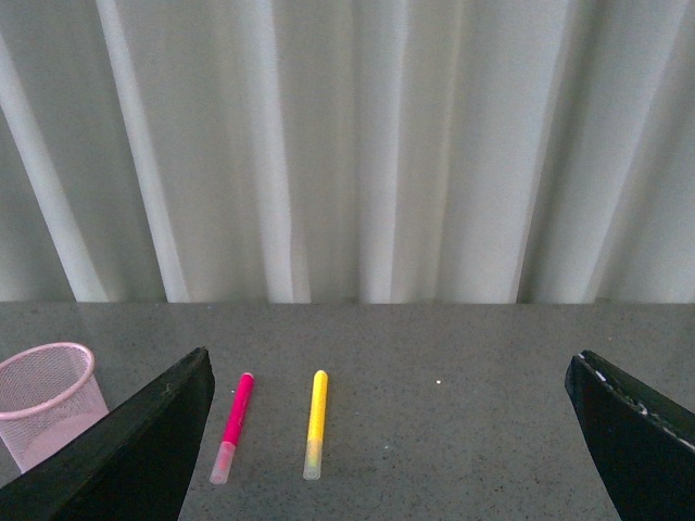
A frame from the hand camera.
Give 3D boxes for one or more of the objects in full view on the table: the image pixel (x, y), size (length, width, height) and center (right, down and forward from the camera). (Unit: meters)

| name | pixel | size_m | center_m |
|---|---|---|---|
| yellow marker | [316, 426] | [0.121, 0.016, 0.015] | [-0.031, 0.166, 0.444] |

